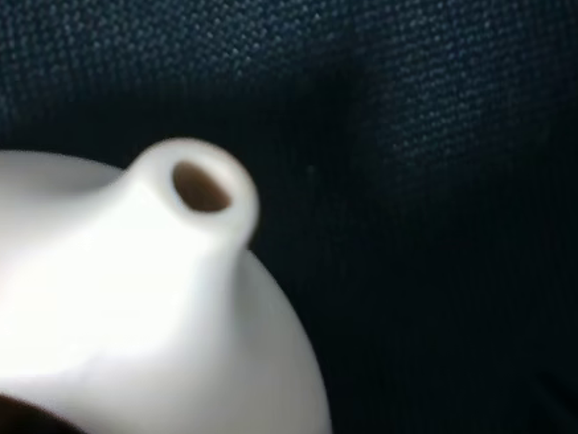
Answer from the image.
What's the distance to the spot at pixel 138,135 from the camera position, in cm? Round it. Looks like 13 centimeters.
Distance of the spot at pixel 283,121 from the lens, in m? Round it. Around 0.14 meters.
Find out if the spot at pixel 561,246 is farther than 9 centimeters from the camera yes
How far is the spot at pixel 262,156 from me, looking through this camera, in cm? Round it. Its depth is about 14 centimeters.
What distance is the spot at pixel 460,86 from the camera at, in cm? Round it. That's 14 centimeters.
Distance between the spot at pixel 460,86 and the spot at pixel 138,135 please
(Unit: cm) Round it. roughly 5 centimeters
